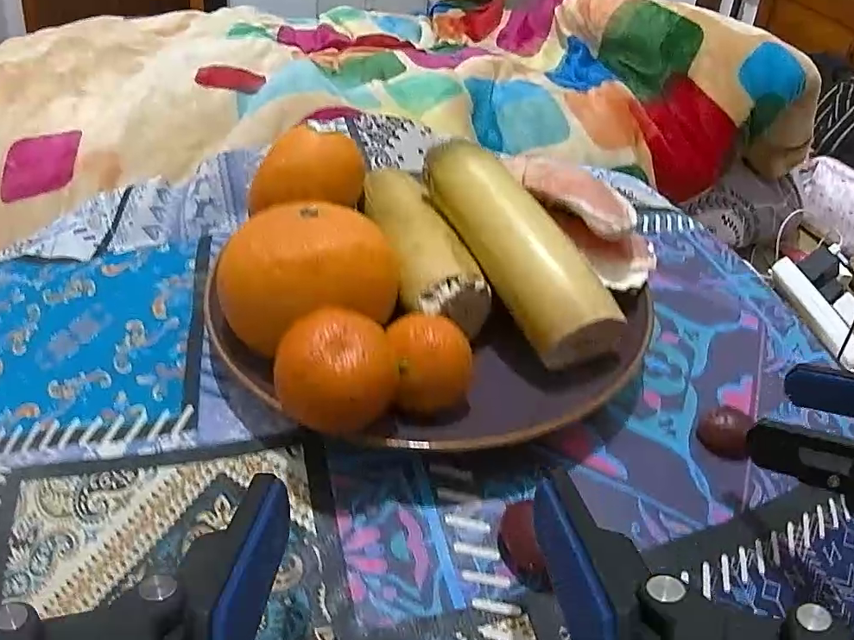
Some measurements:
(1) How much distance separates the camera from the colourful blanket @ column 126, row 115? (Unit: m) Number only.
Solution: 0.440
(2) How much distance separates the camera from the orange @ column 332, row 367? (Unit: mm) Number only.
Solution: 146
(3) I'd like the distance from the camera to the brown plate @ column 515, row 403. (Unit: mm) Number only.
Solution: 188
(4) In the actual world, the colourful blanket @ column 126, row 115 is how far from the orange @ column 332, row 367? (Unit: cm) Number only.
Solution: 46.5
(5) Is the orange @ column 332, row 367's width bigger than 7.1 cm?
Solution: no
